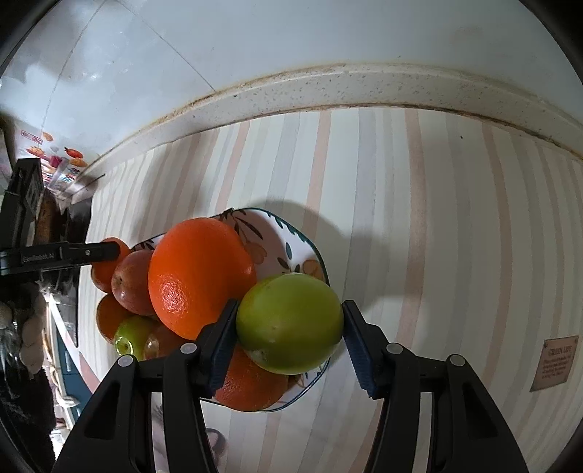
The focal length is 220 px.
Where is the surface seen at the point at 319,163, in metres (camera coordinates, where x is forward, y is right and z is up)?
(0.185, 0.025, 0.073)

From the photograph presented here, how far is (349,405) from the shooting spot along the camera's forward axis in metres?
0.135

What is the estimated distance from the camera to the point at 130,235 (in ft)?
0.910

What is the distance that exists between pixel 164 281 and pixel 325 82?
0.676 feet

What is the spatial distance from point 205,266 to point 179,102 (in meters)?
0.236

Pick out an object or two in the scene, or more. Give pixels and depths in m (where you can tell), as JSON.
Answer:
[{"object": "patterned plate", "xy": [292, 251], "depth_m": 0.156}, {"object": "green fruit", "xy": [290, 324], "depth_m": 0.084}, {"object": "brown label", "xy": [554, 362]}]

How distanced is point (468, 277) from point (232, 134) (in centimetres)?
27.1

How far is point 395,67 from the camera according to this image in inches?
5.13

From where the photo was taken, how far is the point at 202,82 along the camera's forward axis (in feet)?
0.606

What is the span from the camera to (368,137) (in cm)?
17.2

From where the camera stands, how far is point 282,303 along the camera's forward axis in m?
0.088

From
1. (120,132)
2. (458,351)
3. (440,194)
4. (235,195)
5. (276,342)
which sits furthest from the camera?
(120,132)

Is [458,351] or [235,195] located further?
[235,195]

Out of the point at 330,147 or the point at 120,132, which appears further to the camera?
the point at 120,132

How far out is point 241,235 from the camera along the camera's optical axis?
17.9 centimetres

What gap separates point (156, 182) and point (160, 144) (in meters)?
0.076

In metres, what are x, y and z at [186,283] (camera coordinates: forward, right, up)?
(0.114, -0.057, -0.020)

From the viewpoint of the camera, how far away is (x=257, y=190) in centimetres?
20.2
